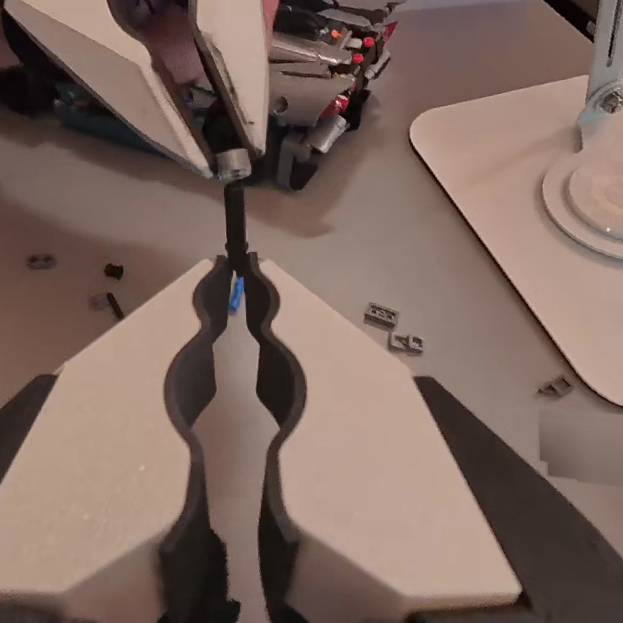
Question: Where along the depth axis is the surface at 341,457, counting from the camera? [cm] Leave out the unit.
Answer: 8.1

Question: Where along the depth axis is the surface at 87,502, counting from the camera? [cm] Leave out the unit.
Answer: 6.9

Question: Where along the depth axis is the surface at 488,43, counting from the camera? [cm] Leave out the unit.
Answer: 45.7

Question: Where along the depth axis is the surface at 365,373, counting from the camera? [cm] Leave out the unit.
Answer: 9.7

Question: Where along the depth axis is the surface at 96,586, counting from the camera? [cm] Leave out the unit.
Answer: 6.1

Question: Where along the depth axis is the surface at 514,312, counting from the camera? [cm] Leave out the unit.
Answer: 31.7

